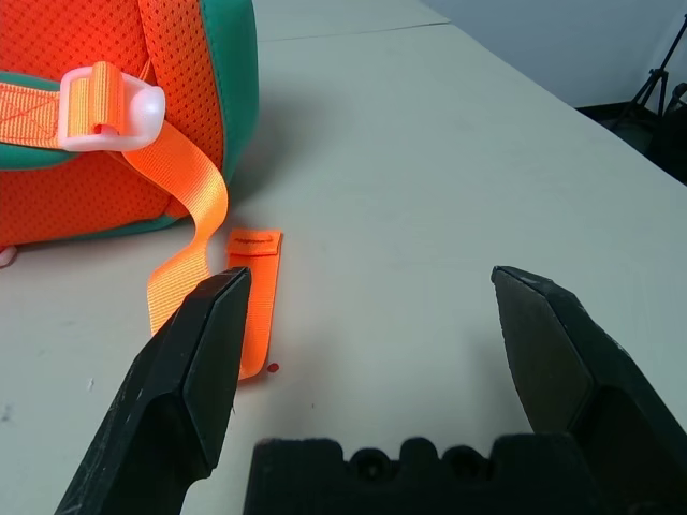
Prompt: By how much does the camera's distance to point [247, 158] exceed its distance to point [213, 464], in centimeters? Just the number.
Response: 18

Prompt: By how much does the camera's distance to point [245, 157] exceed its distance to point [277, 484], in centimeters? Just the number.
Response: 21

Prompt: By how much does the camera's distance to point [525, 350] exceed its distance to point [432, 465], in centimeters? Just the number.
Response: 4

